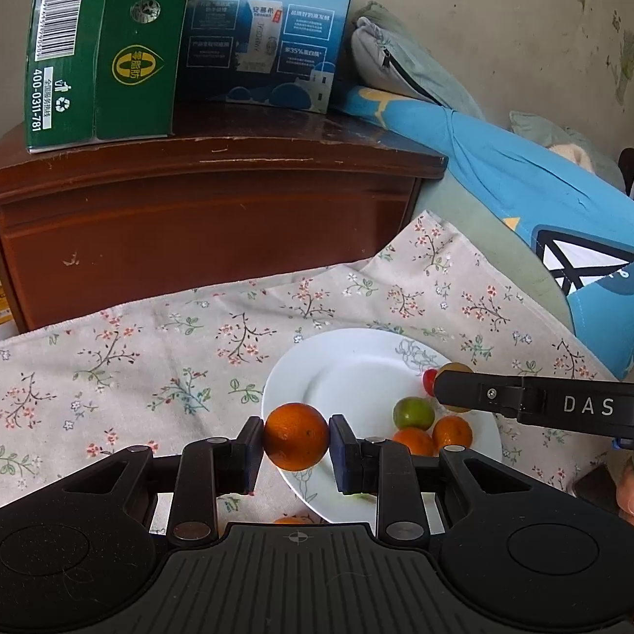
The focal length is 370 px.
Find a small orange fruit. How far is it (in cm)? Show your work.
Pixel: (296, 435)
Edges: (296, 402), (296, 471)
Apparent size = 471 - 402 = 69 px
Real size ≈ 2.9 cm
Depth = focal length × real size / apparent size = 370 × 2.9 / 69 = 15.6 cm
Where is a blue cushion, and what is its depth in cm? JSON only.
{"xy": [543, 195], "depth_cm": 27.9}
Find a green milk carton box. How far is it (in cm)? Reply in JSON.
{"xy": [99, 73], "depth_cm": 17.1}
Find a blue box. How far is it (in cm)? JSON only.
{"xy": [260, 49], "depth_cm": 39.1}
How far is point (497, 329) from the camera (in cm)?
35.5
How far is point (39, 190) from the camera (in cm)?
19.9
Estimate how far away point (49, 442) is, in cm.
21.7
